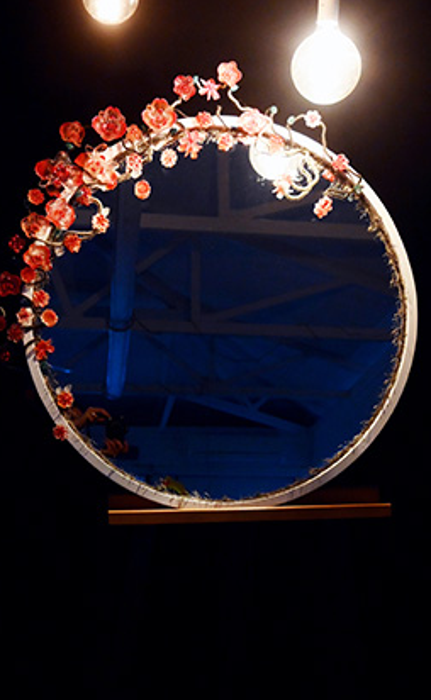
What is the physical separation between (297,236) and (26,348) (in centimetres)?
46

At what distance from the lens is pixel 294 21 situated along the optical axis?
1694 millimetres

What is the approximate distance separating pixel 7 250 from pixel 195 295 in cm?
35

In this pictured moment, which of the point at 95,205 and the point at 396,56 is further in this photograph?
the point at 396,56

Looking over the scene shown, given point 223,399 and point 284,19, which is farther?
point 284,19

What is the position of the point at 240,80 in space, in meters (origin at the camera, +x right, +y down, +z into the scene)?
(0.04, -0.47, 1.64)

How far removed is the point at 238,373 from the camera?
4.74 ft

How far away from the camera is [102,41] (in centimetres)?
164

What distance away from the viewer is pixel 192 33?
5.48ft

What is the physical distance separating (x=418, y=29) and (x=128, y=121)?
1.90 feet

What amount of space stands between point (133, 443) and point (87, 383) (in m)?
0.12

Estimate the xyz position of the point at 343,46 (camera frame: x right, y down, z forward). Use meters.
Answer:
(0.21, -0.50, 1.53)

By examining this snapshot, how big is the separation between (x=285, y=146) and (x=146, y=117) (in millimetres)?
230

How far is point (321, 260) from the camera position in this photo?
4.89ft

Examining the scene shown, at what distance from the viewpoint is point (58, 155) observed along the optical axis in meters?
1.48

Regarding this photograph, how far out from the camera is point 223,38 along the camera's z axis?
1.67m

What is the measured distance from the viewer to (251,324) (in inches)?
57.8

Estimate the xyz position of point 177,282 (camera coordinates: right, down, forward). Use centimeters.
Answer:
(-6, -11, 145)

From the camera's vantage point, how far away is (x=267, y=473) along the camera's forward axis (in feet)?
4.69

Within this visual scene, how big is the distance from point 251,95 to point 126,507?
759 mm
